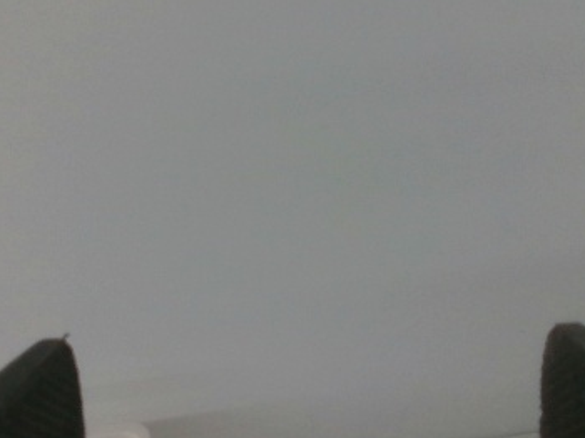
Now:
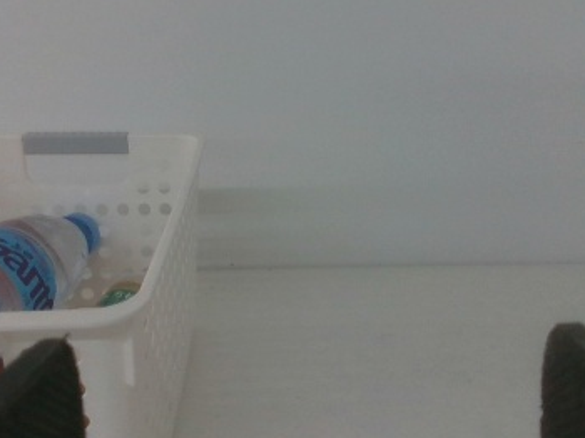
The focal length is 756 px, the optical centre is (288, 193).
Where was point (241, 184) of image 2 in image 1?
[200, 412]
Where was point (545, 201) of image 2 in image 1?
[501, 386]
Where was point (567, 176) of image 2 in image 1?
[519, 362]
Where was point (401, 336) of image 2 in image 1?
out of view
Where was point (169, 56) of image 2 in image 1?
[112, 314]
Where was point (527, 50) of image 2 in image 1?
[469, 264]
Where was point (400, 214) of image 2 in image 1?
[361, 416]
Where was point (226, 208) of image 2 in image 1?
[188, 434]
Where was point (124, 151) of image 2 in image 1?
out of view
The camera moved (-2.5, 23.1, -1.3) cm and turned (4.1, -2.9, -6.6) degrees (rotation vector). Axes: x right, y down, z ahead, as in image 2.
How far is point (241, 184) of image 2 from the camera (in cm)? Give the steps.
Match in image 1: (200, 412)
Lens distortion: small
Without the rotation = (200, 412) rotated by (-4.1, 2.9, 6.6) degrees = (209, 461)
Disparity in y = 461 - 184 = 277 px
Pixels from centre = 461 - 193 = 268 px
Depth = (focal length * move down - pixels from centre * move ahead) / disparity = (756 * 23.1 - 268 * (-1.3)) / 277 = (17463.6 - (-348.4)) / 277 = 17812 / 277 = 64.3 cm
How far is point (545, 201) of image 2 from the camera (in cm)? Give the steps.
Match in image 1: (501, 386)
Lens distortion: small
Without the rotation = (501, 386) rotated by (-4.1, 2.9, 6.6) degrees = (520, 475)
Disparity in y = 475 - 201 = 274 px
Pixels from centre = 475 - 193 = 282 px
Depth = (focal length * move down - pixels from centre * move ahead) / disparity = (756 * 23.1 - 282 * (-1.3)) / 274 = (17463.6 - (-366.6)) / 274 = 17830.2 / 274 = 65.1 cm
